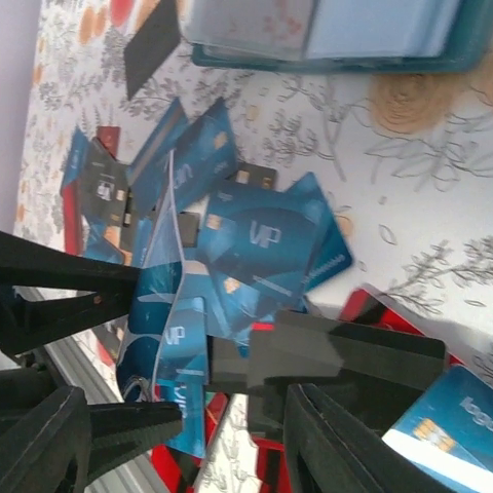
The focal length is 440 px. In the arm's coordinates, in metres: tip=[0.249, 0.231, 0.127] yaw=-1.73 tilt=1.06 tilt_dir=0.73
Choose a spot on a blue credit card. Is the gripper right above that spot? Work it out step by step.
Blue credit card: at (467, 437)
Where the gripper would land: (440, 368)
Gap right in the image ≈ 0.007 m
Gap up in the image ≈ -0.021 m
Image right, in the arm's axes = (cos(yaw), sin(yaw)) = (cos(-1.73), sin(-1.73)) = (-0.159, -0.987)
Image up, in the arm's axes = (-sin(yaw), cos(yaw)) = (0.987, -0.159)
Move = gap right × image right + gap up × image up = 0.007 × (-0.159, -0.987) + (-0.021) × (0.987, -0.159) = (-0.022, -0.004) m
New position = tip + move = (0.249, 0.231) + (-0.022, -0.004) = (0.227, 0.227) m
Length of the move = √((-0.022)² + (-0.004)²) = 0.022 m
Lined up (within 0.02 m)? 0.022 ≥ 0.02, so no
